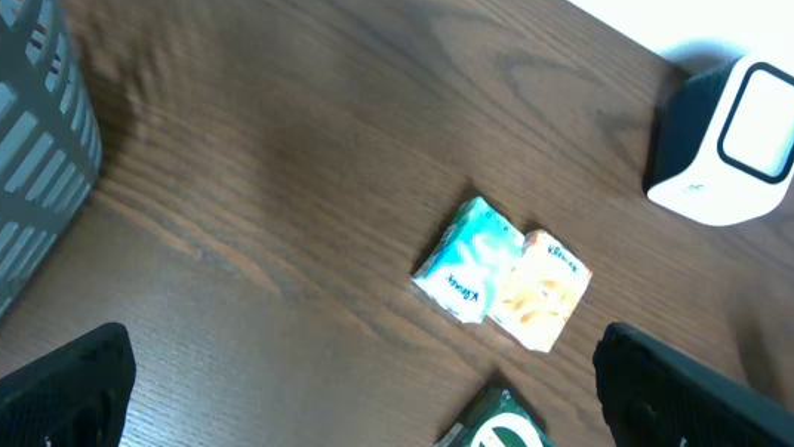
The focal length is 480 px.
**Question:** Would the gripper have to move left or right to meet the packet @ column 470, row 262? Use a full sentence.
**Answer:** The packet @ column 470, row 262 is positioned to the gripper's right.

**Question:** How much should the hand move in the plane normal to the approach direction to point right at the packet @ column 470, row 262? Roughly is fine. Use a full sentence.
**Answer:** To center the packet @ column 470, row 262 on the tool axis, the gripper moves 3 inches to the right and 5 inches down.

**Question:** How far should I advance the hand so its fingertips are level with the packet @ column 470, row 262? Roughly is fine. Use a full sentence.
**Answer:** Projected onto the approach axis, the distance from the fingertips to the packet @ column 470, row 262 comes to 8 inches.

